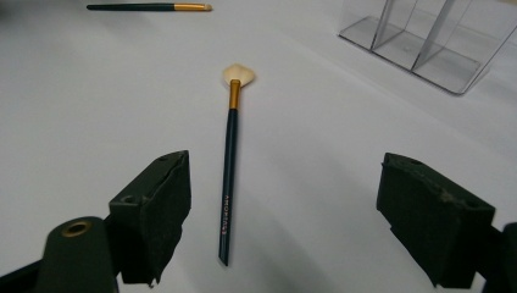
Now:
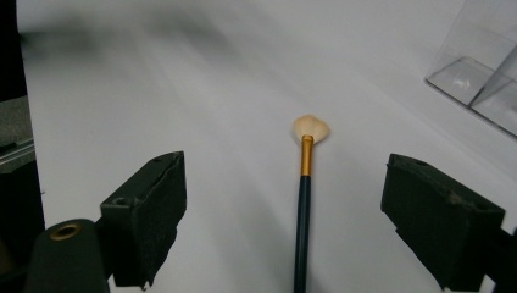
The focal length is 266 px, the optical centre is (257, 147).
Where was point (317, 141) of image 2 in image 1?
[244, 84]
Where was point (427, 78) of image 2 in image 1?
[339, 33]
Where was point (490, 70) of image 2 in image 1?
[381, 15]
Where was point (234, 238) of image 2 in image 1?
hidden
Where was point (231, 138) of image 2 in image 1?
[165, 90]
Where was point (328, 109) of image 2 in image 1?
[255, 61]
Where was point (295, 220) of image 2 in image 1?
[224, 146]
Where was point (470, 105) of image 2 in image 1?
[371, 49]
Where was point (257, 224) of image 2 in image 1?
[189, 153]
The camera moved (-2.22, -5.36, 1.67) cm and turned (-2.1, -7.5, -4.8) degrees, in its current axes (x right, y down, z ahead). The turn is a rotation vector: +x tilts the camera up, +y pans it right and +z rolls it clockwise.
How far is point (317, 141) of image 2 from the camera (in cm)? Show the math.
Same point in image 1: (244, 84)
Lens distortion: small
With the camera's turn undone = (244, 84) rotated by (2.1, 7.5, 4.8) degrees = (285, 74)
Parallax in y = 74 − 141 = -67 px
Pixels from centre = 74 − 147 = -73 px
Depth = (focal length × move down − pixels from centre × move ahead) ÷ parallax = (266 × (-5.36) − (-73) × 1.67) ÷ (-67) = (-1425.76 − (-121.91)) ÷ (-67) = -1303.85 ÷ (-67) = 19.5 cm
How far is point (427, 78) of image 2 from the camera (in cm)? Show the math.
Same point in image 1: (339, 33)
Lens distortion: small
With the camera's turn undone = (339, 33) rotated by (2.1, 7.5, 4.8) degrees = (391, 24)
Parallax in y = 24 − 78 = -54 px
Pixels from centre = 24 − 147 = -123 px
Depth = (focal length × move down − pixels from centre × move ahead) ÷ parallax = (266 × (-5.36) − (-123) × 1.67) ÷ (-54) = (-1425.76 − (-205.41)) ÷ (-54) = -1220.35 ÷ (-54) = 22.6 cm
